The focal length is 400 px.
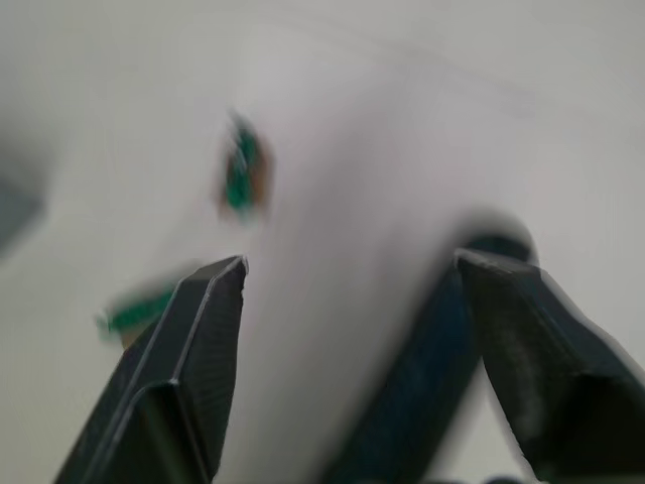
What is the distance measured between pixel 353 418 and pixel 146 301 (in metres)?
0.110

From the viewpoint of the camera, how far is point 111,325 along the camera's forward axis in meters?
0.187

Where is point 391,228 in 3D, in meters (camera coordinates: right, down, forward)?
(0.035, -0.007, 0.203)

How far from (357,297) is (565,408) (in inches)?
5.05

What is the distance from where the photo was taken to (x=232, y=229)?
8.05 inches

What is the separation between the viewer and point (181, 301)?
7.3cm

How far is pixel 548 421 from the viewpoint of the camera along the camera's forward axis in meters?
0.066

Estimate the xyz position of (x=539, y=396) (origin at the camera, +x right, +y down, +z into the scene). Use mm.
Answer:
(37, 26, 67)

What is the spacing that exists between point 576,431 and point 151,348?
2.71 inches

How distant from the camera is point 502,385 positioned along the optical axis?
8.0 cm

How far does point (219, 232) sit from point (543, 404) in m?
0.168

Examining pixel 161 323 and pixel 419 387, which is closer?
pixel 161 323

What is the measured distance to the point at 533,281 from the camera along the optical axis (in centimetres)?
7.5

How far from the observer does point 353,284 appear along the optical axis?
0.192 meters

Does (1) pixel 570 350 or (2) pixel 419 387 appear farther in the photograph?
(2) pixel 419 387

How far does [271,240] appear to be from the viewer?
0.662ft

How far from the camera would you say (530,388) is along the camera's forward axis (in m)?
0.070

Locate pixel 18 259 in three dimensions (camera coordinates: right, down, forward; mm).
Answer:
(-157, 9, 202)

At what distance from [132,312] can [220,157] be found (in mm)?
92
